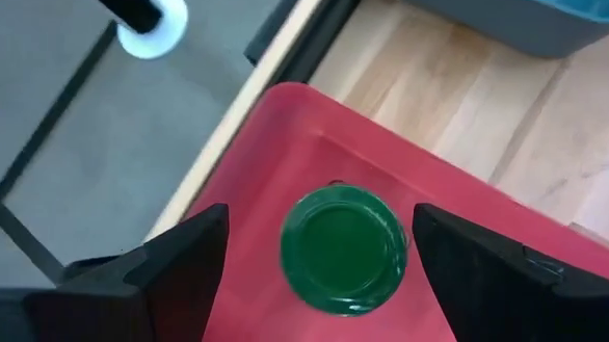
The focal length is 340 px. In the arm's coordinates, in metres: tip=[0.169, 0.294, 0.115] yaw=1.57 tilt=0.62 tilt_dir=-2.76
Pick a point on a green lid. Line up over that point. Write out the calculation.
Green lid: pixel (343, 254)
Where the gripper would land: (327, 218)
Gap right in the image ≈ 0.005 m
Gap up in the image ≈ -0.013 m
Image right, in the arm's axes = (cos(yaw), sin(yaw)) = (cos(1.57), sin(1.57)) = (0.001, 1.000)
Image up, in the arm's axes = (-sin(yaw), cos(yaw)) = (-1.000, 0.001)
Move = gap right × image right + gap up × image up = 0.005 × (0.001, 1.000) + (-0.013) × (-1.000, 0.001) = (0.013, 0.005) m
Goal = tip + move = (0.169, 0.294) + (0.013, 0.005) = (0.182, 0.299) m
Distance to move = √(0.013² + 0.005²) = 0.014 m
Lined up to begin with (within 0.02 m)? 0.014 < 0.02, so yes
